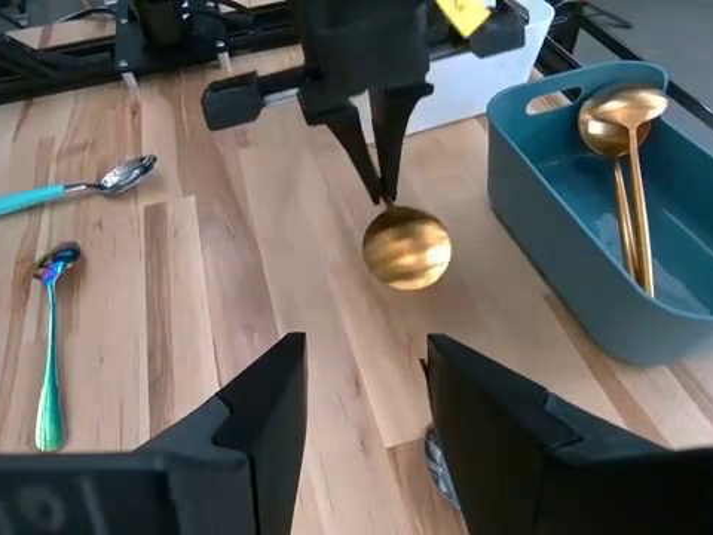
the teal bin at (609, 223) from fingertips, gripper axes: Right 20 centimetres, down 4 centimetres, forward 25 centimetres.
